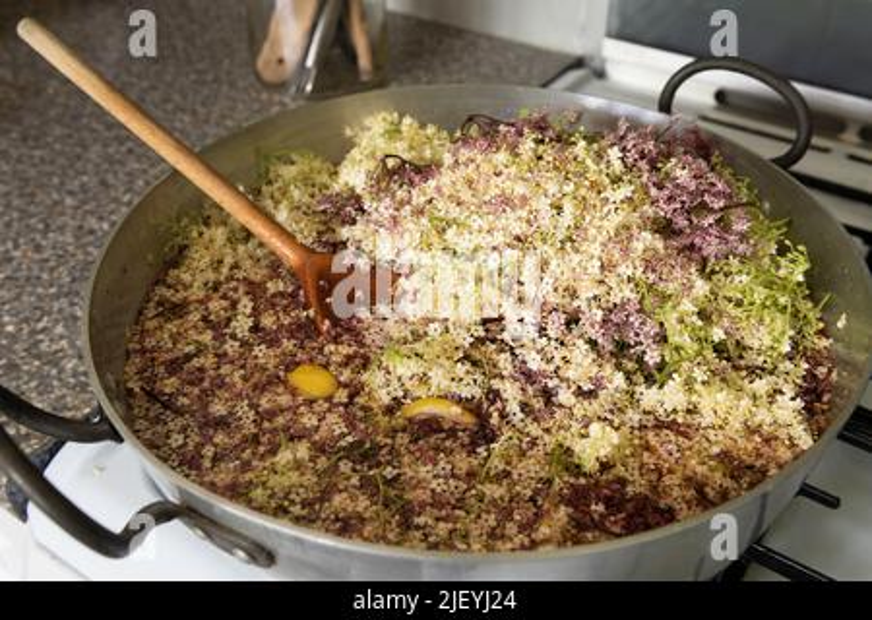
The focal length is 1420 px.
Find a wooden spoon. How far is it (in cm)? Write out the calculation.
Location: (192, 169)
Opposite edges: (22, 22), (332, 316)
Size in pixels = sqrt((332 - 22)^2 + (316 - 22)^2) = 427 px
Physical size ≈ 28.6 cm
Distance from the camera = focal length * physical size / size in pixels = 1420 * 28.6 / 427 = 95.1 cm
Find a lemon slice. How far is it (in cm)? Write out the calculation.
Location: (438, 411)
Opposite edges: (404, 407), (477, 419)
Size in pixels = sqrt((477 - 404)^2 + (419 - 407)^2) = 74 px
Physical size ≈ 4.7 cm
Distance from the camera = focal length * physical size / size in pixels = 1420 * 4.7 / 74 = 90.2 cm
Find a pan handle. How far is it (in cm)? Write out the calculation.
Location: (764, 78)
Opposite edges: (681, 68), (812, 128)
Size in pixels = sqrt((812 - 681)^2 + (128 - 68)^2) = 144 px
Physical size ≈ 10.6 cm
Distance from the camera = focal length * physical size / size in pixels = 1420 * 10.6 / 144 = 104.5 cm
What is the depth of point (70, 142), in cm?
128.4
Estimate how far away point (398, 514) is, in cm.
85.1
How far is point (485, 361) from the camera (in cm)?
93.7
